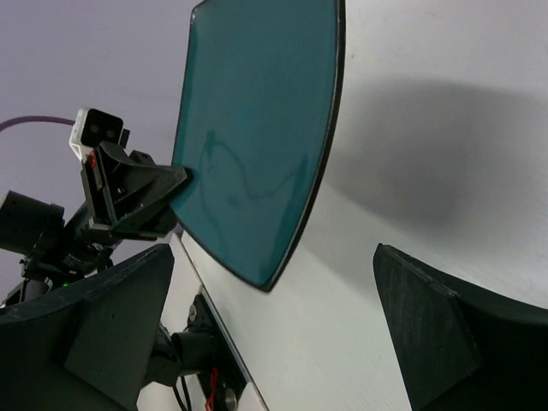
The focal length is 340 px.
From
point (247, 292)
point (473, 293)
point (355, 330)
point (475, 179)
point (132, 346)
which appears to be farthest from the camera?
point (247, 292)

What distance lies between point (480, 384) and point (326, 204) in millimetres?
306

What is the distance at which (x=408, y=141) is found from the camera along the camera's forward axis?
0.986 feet

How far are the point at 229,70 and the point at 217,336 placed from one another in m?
0.419

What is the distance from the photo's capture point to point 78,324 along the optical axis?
0.080 m

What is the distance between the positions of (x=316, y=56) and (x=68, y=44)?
51.9 cm

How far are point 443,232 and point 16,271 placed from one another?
692mm

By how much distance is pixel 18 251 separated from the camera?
0.324 m

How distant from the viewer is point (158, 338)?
45.6 centimetres

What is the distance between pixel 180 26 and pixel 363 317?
0.544m

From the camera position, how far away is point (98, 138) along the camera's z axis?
0.353 meters

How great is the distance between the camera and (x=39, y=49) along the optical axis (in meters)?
0.500

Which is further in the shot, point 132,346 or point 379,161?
point 379,161

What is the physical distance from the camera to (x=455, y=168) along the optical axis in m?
0.262

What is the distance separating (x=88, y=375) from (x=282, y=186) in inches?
4.72

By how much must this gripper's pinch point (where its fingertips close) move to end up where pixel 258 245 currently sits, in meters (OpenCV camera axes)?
(-0.007, 0.003, 0.043)

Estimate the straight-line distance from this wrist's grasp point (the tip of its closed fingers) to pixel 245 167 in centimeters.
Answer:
7.5

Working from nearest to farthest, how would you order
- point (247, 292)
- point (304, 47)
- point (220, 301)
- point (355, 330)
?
point (304, 47)
point (355, 330)
point (247, 292)
point (220, 301)

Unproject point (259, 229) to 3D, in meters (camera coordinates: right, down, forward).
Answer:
(-0.006, 0.015, 0.193)

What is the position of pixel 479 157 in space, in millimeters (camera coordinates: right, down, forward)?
(155, -35, 249)

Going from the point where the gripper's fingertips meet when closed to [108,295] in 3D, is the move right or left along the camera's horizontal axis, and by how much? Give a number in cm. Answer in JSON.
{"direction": "left", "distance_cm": 4.6}

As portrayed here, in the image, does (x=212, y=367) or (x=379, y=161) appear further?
(x=212, y=367)

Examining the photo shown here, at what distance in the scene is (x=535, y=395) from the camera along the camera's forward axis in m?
0.060

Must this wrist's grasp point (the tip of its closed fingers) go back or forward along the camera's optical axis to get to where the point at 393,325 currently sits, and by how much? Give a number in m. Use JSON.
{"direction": "back", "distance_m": 0.025}

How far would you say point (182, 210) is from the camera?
281 millimetres

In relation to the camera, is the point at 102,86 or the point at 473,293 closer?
the point at 473,293

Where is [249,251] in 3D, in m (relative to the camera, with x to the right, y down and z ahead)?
(-0.013, 0.028, 0.199)
